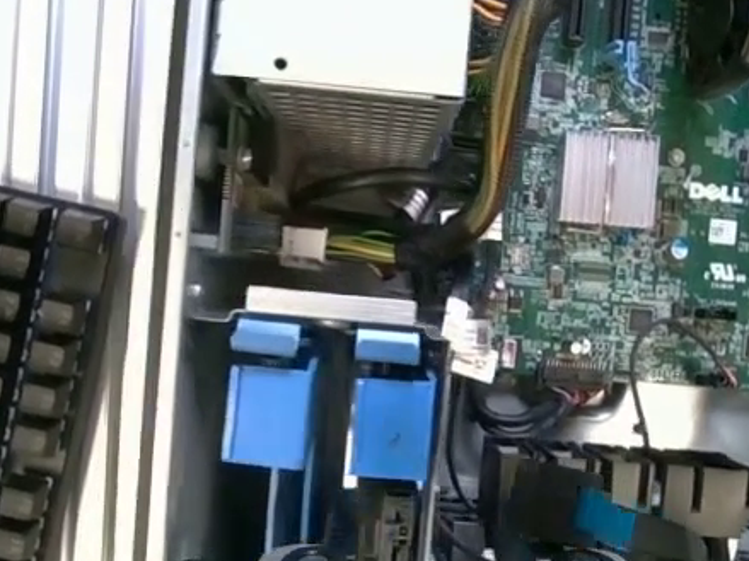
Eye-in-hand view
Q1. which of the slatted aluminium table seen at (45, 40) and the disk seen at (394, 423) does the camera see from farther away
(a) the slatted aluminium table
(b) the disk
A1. (a)

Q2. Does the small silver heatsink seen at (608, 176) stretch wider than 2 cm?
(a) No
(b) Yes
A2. (b)

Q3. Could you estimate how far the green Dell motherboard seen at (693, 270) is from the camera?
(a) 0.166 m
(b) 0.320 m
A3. (b)

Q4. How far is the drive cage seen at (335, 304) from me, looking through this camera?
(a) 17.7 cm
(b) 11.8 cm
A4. (a)

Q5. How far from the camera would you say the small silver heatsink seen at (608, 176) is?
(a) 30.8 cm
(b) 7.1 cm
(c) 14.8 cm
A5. (a)

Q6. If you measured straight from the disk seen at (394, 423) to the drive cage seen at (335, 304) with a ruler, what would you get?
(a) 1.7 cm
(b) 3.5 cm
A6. (b)

